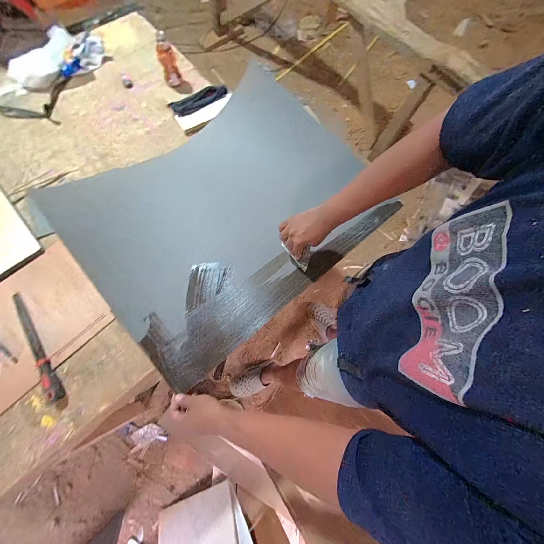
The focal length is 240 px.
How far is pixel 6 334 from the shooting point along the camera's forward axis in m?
0.598

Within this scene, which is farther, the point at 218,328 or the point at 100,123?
the point at 100,123

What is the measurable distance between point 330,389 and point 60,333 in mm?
710

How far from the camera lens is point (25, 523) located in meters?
1.174

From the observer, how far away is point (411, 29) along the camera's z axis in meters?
1.157

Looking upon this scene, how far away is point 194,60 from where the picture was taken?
2108mm

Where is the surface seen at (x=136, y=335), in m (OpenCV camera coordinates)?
(-0.317, 0.148, 0.560)

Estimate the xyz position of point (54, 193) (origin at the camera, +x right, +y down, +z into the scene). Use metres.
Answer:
(-0.539, -0.193, 0.592)

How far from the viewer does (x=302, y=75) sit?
6.895ft

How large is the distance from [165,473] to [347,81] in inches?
128.78

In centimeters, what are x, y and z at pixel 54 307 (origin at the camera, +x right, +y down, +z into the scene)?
(-56.1, 9.1, 61.7)

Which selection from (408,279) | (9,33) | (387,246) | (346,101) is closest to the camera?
(408,279)

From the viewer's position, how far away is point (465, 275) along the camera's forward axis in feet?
0.859

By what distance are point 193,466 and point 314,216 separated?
54.57 inches

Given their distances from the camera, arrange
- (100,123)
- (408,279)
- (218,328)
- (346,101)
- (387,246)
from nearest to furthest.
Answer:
(408,279)
(218,328)
(100,123)
(387,246)
(346,101)

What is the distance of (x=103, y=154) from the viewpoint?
2.566ft

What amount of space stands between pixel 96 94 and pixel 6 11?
54.8cm

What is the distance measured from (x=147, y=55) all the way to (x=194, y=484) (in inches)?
74.12

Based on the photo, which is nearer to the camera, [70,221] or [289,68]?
[70,221]

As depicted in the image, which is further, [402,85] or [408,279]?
[402,85]

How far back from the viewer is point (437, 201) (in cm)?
169.5

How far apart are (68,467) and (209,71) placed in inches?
119.21

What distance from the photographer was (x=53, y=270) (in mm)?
640
